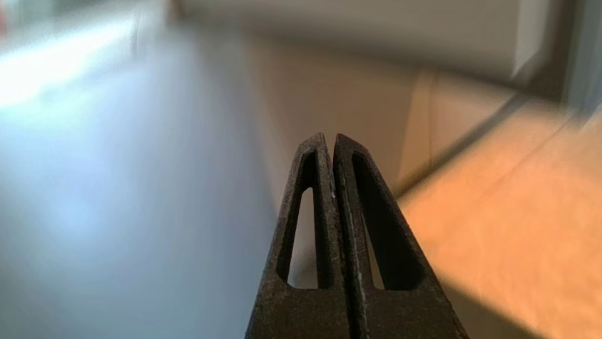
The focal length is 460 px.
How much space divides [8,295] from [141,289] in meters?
0.208

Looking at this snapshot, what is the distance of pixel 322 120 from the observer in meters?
1.073

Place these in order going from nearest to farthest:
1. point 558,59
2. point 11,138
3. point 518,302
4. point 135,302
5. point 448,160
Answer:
point 558,59 < point 11,138 < point 135,302 < point 518,302 < point 448,160

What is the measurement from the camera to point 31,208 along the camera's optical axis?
626mm

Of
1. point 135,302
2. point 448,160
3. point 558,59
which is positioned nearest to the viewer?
point 558,59

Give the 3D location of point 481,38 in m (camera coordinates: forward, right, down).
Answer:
(0.362, 0.140, -0.102)

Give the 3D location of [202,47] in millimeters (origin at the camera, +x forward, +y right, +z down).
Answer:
(716, -155, -191)

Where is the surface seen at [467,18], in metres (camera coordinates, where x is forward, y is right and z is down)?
(0.362, 0.130, -0.118)

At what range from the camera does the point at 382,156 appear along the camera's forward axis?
128.3 cm

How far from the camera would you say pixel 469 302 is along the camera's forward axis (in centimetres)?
114.9

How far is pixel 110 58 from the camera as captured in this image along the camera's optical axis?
631 millimetres

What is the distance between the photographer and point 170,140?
0.736 meters

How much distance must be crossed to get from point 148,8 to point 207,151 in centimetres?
25.4

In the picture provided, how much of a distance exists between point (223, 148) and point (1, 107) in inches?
13.61

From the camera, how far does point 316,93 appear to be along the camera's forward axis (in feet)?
3.368

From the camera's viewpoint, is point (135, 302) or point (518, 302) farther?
point (518, 302)

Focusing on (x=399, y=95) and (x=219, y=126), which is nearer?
(x=219, y=126)

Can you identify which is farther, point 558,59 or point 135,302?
point 135,302

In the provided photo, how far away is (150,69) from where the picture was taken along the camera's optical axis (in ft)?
2.202

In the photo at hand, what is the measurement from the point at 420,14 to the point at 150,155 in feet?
1.593

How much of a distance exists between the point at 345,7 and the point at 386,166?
0.905 metres

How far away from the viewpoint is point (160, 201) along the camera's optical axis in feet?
2.501

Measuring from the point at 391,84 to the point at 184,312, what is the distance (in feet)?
2.426
